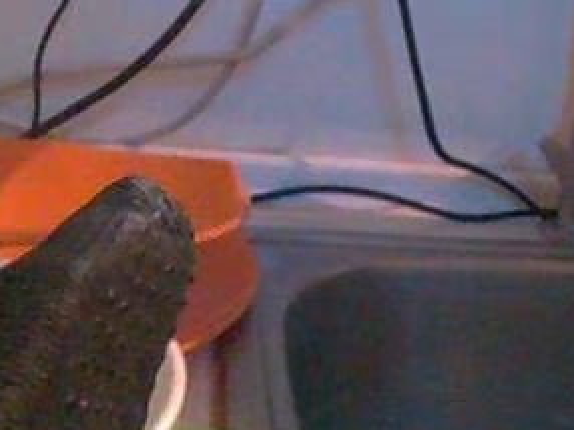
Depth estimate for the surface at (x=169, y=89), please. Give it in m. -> about 0.558 metres
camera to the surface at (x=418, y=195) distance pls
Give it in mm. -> about 592 millimetres
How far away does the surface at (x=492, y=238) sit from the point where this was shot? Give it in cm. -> about 56.8 centimetres
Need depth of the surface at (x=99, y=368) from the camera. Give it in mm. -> about 78 millimetres
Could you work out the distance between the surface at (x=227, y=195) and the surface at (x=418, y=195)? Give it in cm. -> about 21.4 centimetres
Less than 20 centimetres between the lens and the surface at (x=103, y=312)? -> yes
